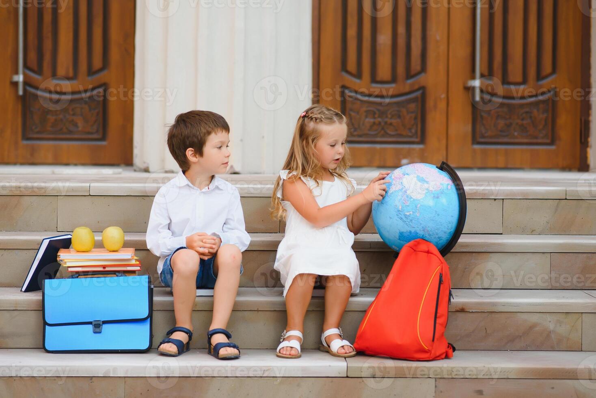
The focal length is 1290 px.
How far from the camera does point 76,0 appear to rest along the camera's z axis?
10250mm

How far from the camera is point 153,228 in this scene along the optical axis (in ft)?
20.1

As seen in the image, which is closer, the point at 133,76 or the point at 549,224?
the point at 549,224

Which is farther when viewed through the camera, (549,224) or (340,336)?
(549,224)

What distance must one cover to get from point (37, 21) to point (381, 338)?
5691mm

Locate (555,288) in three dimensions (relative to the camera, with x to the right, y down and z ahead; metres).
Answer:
(1.34, 0.47, 6.70)

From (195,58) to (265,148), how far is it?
2.77 feet

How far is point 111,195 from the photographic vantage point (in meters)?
7.14

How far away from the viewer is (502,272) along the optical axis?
6723mm

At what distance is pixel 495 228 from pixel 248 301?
1.80 metres

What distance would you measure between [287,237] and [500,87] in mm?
4829

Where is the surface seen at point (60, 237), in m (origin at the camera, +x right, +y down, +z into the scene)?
(-1.17, 0.19, 6.31)

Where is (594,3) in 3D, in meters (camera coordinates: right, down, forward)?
(2.39, -1.58, 10.37)

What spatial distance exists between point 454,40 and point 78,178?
12.0 ft

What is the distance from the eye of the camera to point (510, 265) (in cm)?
673

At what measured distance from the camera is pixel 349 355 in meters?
5.66

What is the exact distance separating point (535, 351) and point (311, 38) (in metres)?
4.48

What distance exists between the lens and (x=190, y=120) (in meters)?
6.25

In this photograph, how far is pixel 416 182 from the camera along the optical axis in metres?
5.70

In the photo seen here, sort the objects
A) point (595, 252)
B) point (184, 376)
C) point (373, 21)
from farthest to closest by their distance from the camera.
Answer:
point (373, 21) → point (595, 252) → point (184, 376)

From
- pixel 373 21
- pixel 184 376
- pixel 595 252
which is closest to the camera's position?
pixel 184 376

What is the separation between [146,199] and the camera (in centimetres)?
718

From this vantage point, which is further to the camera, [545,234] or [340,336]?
[545,234]
